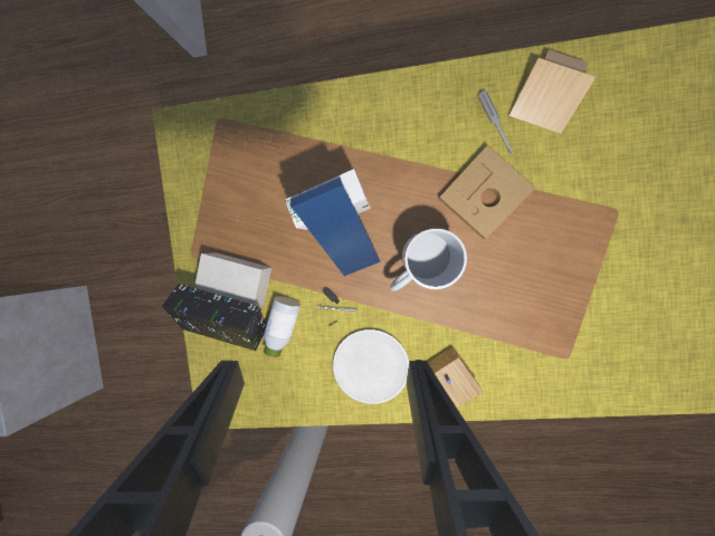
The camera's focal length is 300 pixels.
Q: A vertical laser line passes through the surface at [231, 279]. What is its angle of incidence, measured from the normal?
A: 0 deg
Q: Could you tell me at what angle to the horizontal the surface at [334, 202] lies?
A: 55 deg
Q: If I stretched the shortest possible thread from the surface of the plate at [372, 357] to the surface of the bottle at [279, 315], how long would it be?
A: 8.2 centimeters
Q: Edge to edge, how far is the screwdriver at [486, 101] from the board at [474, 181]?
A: 1.7 centimeters
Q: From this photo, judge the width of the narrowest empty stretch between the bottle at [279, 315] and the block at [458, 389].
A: 23.6 centimeters
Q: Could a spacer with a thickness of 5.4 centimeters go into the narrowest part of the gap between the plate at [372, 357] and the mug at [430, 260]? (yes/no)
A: yes
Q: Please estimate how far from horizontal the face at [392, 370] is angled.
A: 1 deg
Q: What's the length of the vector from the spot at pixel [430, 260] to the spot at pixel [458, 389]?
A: 20.6 centimeters
